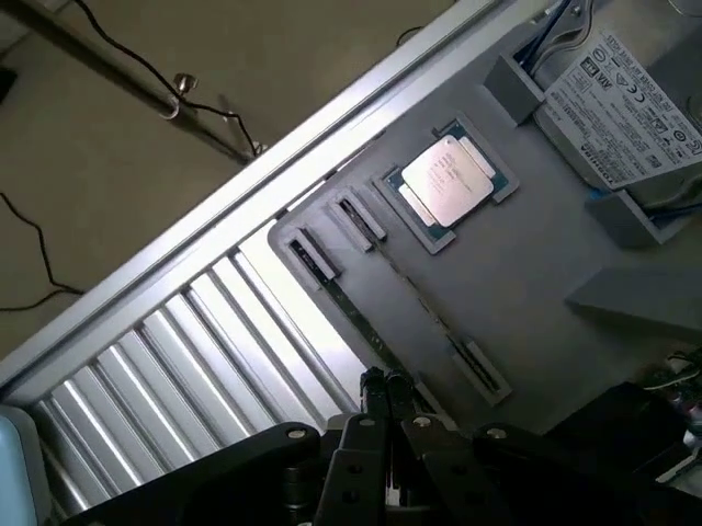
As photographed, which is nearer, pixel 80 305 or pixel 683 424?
pixel 683 424

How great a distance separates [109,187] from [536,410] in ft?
4.064

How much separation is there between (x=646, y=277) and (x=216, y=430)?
26.0 centimetres

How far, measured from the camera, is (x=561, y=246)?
0.252 meters

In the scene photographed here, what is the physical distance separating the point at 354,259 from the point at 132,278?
145mm

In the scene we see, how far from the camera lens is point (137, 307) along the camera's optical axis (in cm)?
27.8

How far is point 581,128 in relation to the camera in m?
0.212

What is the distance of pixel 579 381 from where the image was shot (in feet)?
0.820

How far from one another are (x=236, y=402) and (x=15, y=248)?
4.167 feet

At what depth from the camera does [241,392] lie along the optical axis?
274 mm

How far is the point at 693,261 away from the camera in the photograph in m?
0.247

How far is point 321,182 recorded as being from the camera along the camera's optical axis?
269mm

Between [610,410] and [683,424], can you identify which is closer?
[683,424]

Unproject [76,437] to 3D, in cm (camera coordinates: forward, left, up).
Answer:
(28.4, 18.2, -11.3)

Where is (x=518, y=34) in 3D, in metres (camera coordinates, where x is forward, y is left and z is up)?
(0.255, -0.100, 0.140)

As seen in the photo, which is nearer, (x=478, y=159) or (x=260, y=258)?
(x=478, y=159)

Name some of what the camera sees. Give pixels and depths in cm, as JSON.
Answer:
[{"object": "ram", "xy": [395, 309], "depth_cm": 26.0}, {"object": "labelled drive", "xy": [624, 111], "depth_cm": 17.9}, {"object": "grey parts holder", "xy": [527, 286], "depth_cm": 25.3}]

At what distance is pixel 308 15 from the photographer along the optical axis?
3.711 feet
